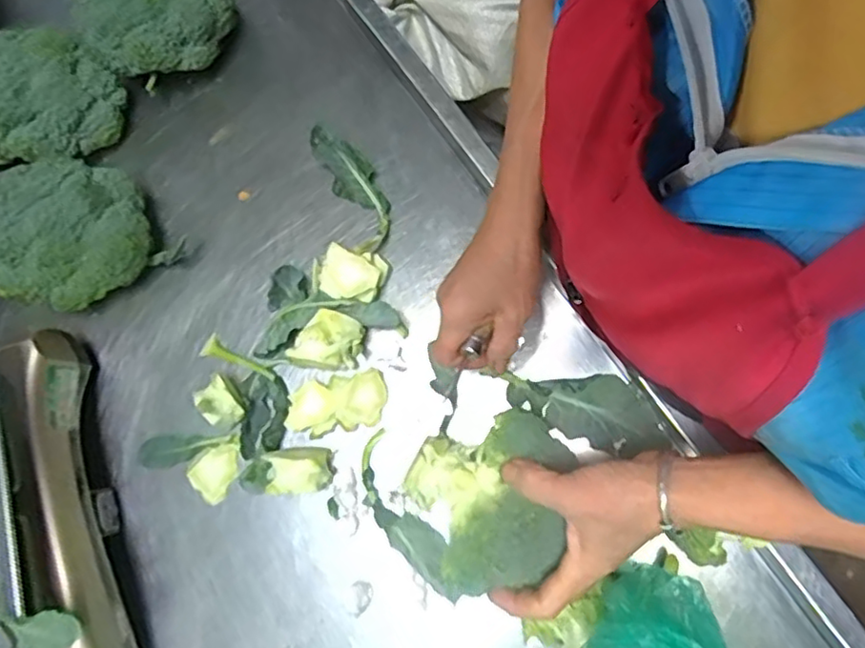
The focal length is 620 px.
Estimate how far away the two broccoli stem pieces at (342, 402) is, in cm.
52.4
